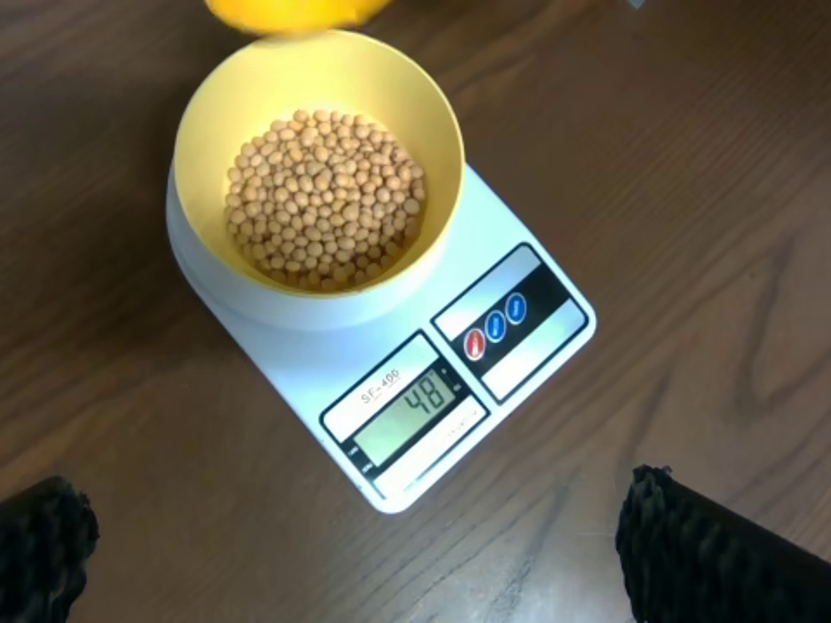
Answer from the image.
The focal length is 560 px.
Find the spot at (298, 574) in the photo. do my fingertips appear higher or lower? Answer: higher
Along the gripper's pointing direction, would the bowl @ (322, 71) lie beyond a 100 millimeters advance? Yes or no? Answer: yes
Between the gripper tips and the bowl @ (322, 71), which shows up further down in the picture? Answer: the gripper tips
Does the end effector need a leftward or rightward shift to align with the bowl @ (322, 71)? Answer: left
